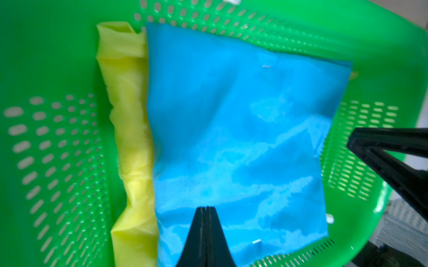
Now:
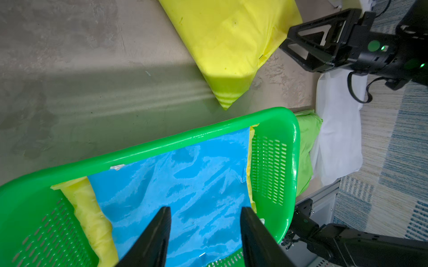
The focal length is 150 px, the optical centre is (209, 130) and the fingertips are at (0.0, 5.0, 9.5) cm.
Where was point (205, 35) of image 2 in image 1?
out of view
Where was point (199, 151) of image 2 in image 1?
[290, 74]
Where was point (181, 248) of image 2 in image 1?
[237, 221]
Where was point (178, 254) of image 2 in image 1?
[232, 228]
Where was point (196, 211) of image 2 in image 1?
[263, 172]
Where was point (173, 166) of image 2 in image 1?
[254, 85]
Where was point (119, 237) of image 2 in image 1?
[161, 177]
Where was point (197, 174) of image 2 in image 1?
[273, 117]
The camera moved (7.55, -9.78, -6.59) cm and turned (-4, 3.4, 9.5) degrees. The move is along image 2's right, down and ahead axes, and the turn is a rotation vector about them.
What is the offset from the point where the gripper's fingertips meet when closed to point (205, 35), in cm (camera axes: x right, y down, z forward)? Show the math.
Same point in image 1: out of view, so can't triangulate
Estimated depth: about 20.3 cm
Right of the camera: about -0.6 cm
Down from the camera: about -12.1 cm
Offset = (right, down, depth) - fingertips = (-0.6, -12.1, 20.3) - (0.0, 5.0, 9.5) = (-0.6, -17.1, 10.8) cm
Between the fingers? no
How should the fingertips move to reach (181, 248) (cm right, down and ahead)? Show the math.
Same point in image 1: (237, 221)
Lens distortion: small
Without the rotation = (237, 221) rotated by (4, -3.4, -9.5) degrees = (240, 202)
Disparity in x = 240 - 181 = 59 px
Pixels from centre = 240 - 209 = 31 px
Depth = (focal length * move right - pixels from centre * move ahead) / disparity = (150 * 7.55 - 31 * (-6.59)) / 59 = (1132.5 - (-204.29)) / 59 = 1336.79 / 59 = 22.7 cm
Right of the camera: about -4.2 cm
Down from the camera: about 16.8 cm
Offset = (right, down, depth) - fingertips = (-4.2, 16.8, 22.7) - (0.0, 5.0, 9.5) = (-4.2, 11.8, 13.2) cm
Between the fingers? no
